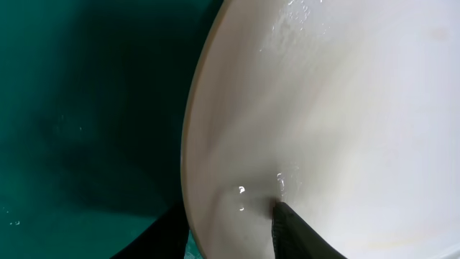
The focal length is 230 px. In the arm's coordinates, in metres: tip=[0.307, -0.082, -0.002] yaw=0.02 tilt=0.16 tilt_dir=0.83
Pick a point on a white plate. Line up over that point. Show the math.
White plate: at (321, 126)
Spot straight below the gripper: (229, 210)
Gap right in the picture ≈ 0.040 m
Gap up in the picture ≈ 0.033 m
Picture right, in the arm's axes = (cos(yaw), sin(yaw)) = (cos(0.02), sin(0.02)) = (1.000, 0.020)
Picture up, in the arm's axes = (-sin(yaw), cos(yaw)) = (-0.020, 1.000)
Move = gap right × picture right + gap up × picture up = 0.040 × (1.000, 0.020) + 0.033 × (-0.020, 1.000) = (0.039, 0.034) m
Target = tip + move = (0.307, -0.082) + (0.039, 0.034) = (0.346, -0.048) m
Length of the move = √(0.039² + 0.034²) = 0.052 m
Lined up to begin with (within 0.02 m)? 0.052 ≥ 0.02, so no
